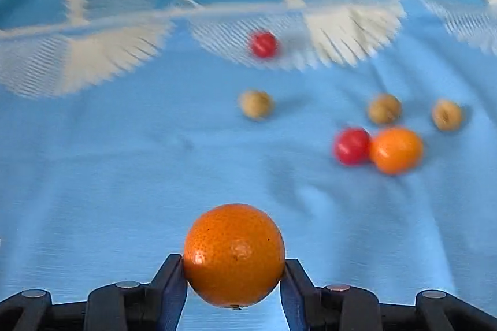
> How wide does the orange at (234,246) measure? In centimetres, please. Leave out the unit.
3.1
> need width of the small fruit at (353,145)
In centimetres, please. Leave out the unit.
2.7
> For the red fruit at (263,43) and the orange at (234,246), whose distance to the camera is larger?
red fruit
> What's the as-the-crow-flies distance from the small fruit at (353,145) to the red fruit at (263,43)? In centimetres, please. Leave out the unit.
18.2
